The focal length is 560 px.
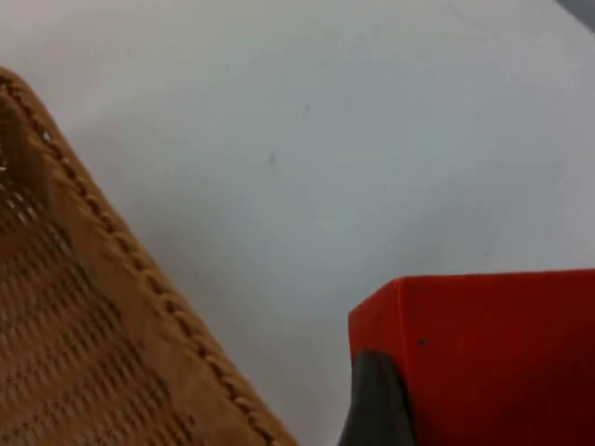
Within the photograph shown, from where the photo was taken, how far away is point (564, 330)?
3.90 inches

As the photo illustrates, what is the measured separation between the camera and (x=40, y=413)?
0.348 metres

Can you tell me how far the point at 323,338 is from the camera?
0.426 m

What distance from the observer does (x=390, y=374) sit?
0.333 feet

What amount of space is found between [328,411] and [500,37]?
38.2 cm

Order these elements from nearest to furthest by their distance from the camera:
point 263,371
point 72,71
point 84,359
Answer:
point 84,359 → point 263,371 → point 72,71

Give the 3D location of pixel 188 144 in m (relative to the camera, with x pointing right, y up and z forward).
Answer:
(-0.091, 0.080, 0.477)

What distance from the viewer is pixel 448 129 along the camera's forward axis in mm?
500

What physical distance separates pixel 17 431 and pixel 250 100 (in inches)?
12.20

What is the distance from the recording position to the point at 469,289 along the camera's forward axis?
0.327 ft

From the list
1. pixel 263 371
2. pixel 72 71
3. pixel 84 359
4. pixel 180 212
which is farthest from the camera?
pixel 72 71

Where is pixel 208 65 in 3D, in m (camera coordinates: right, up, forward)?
(-0.078, 0.155, 0.507)

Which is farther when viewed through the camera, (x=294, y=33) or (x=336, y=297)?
(x=294, y=33)

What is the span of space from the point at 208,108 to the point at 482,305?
0.426 m

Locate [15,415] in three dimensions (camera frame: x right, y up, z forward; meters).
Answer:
(-0.171, -0.107, 0.347)

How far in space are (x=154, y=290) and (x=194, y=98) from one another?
0.273 metres

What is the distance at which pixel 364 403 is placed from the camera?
3.59 inches

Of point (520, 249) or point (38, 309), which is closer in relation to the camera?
point (38, 309)

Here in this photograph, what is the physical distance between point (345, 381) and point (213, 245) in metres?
0.145

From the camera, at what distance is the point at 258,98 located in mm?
498

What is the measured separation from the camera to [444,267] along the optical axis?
45.3 cm

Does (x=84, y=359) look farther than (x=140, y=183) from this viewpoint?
No

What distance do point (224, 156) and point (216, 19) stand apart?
0.143 meters
